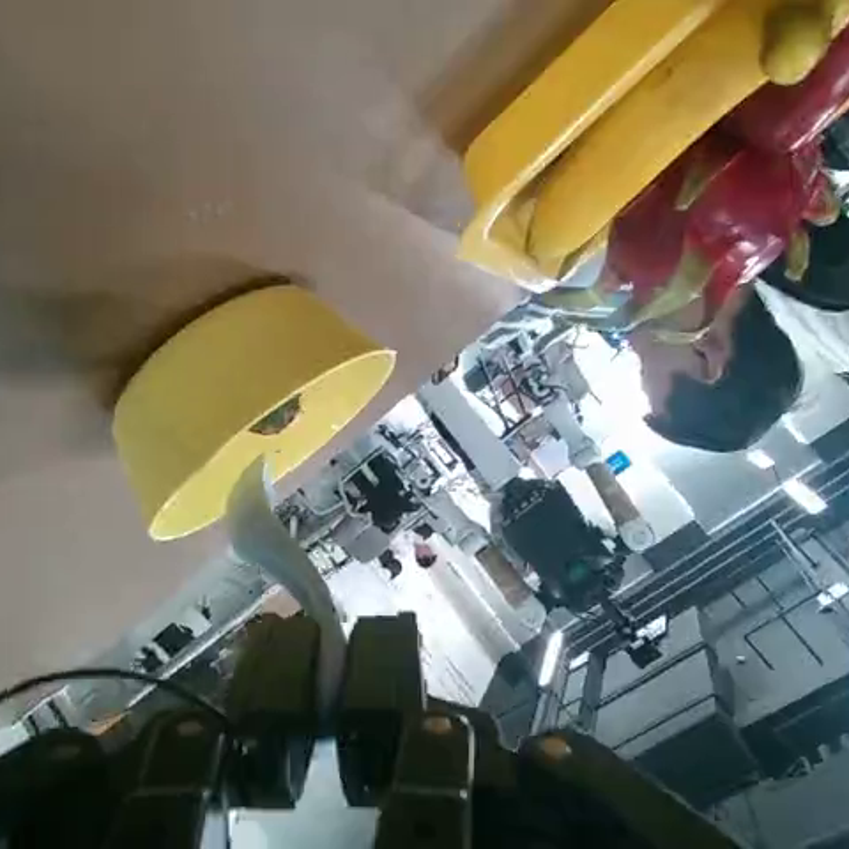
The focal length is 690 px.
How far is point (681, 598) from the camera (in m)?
6.823
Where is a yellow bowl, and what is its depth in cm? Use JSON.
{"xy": [188, 428], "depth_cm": 22.2}
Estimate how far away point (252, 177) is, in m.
0.194
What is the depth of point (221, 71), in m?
0.151
